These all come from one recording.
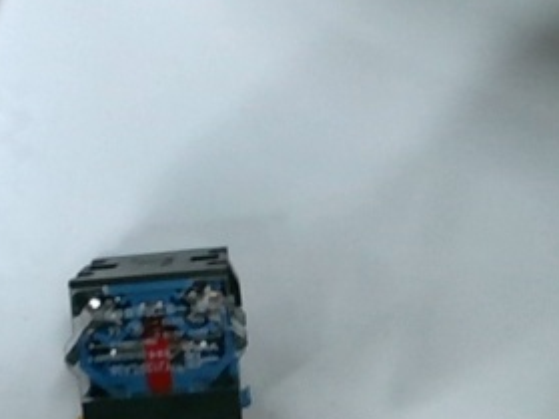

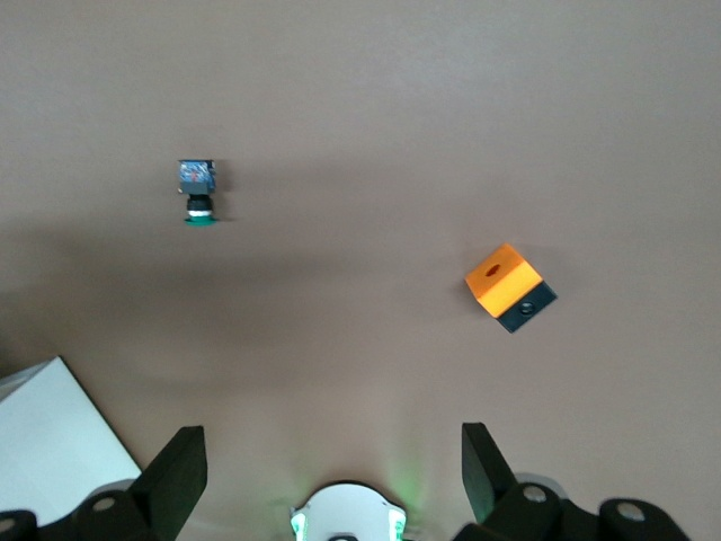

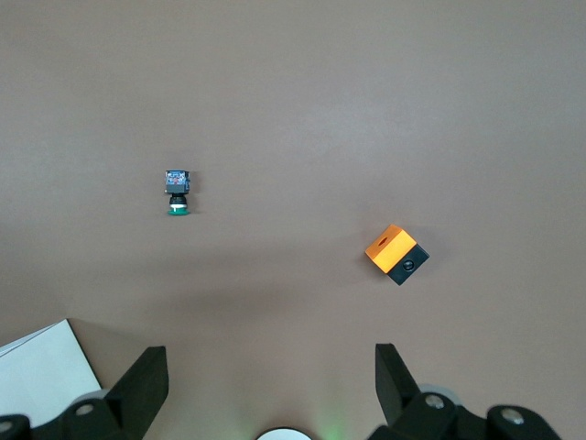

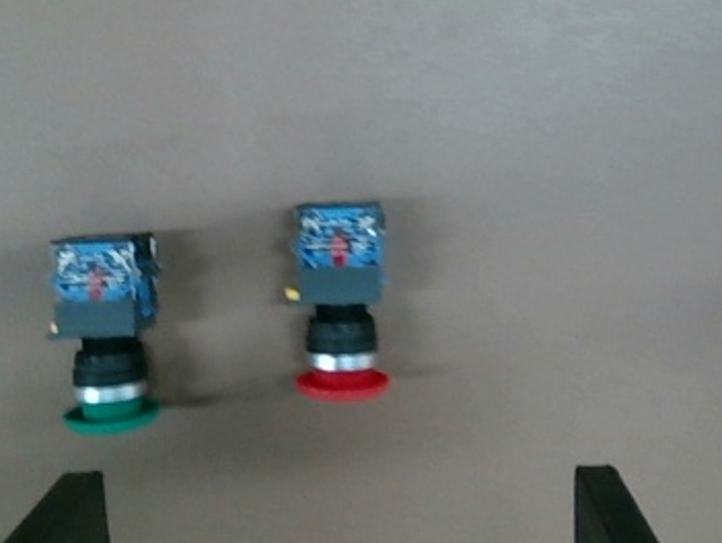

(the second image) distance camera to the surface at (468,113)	0.511 m
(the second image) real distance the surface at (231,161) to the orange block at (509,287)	0.367 m
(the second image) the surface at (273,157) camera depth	0.530 m
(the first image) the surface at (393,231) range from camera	0.239 m
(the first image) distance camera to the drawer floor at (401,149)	0.235 m
